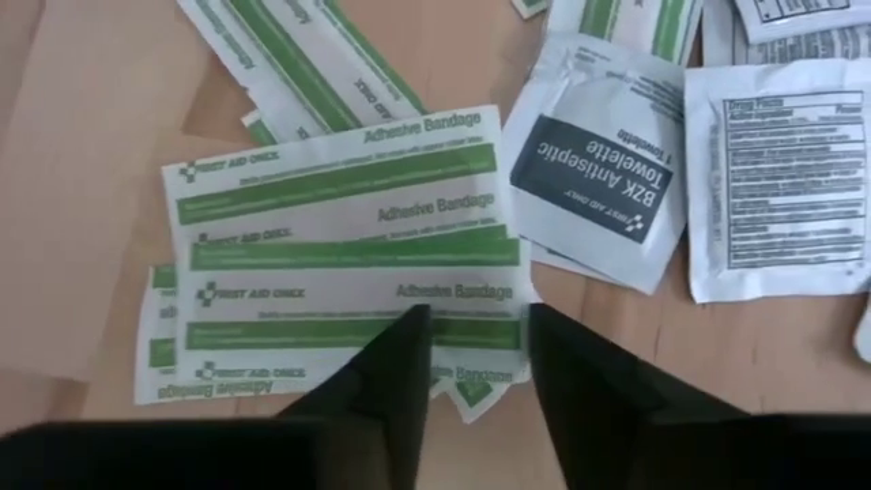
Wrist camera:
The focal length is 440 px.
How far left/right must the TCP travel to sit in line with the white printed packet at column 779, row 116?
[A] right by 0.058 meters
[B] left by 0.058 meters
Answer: [A]
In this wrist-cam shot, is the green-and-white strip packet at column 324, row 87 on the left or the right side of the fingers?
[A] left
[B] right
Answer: [A]
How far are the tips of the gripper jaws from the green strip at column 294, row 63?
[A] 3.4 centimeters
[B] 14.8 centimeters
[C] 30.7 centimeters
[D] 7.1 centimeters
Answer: [D]
